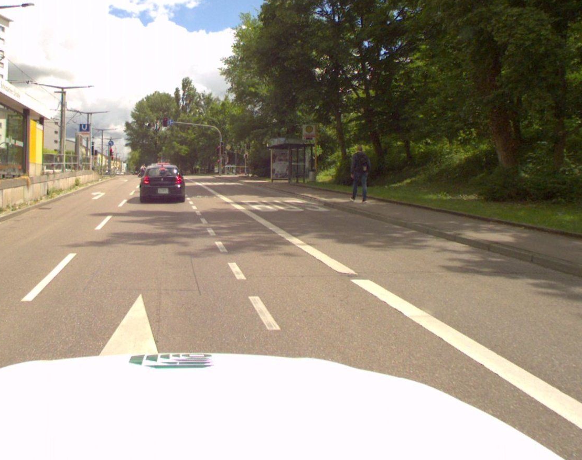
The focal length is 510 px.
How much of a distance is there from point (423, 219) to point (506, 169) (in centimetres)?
595

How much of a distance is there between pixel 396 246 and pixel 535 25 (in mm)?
7909

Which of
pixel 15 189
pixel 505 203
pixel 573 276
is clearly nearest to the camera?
pixel 573 276

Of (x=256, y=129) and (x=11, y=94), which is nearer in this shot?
(x=11, y=94)

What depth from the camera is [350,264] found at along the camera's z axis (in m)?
8.00

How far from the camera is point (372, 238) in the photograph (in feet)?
35.1

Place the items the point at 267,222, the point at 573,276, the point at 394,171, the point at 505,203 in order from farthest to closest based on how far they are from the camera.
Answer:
the point at 394,171
the point at 505,203
the point at 267,222
the point at 573,276

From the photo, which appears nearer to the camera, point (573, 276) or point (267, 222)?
point (573, 276)

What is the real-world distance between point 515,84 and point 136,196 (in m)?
14.1

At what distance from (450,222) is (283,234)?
399cm

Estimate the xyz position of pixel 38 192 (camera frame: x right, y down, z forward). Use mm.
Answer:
(-9549, -1275, 17663)

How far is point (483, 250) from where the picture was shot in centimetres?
981

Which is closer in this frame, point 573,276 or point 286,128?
point 573,276

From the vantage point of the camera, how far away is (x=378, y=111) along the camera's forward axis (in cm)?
3023

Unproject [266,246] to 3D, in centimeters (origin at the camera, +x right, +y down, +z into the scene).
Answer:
(-51, 28, 936)

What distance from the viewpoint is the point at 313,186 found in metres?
26.4

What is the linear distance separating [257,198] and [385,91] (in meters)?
12.5

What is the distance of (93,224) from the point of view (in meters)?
11.7

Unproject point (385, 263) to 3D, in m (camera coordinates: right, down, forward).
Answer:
(1.28, 0.45, 8.22)

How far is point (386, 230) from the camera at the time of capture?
1204 centimetres

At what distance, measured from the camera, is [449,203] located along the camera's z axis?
15957 mm

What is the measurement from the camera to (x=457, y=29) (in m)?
15.1

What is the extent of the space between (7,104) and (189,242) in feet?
33.3
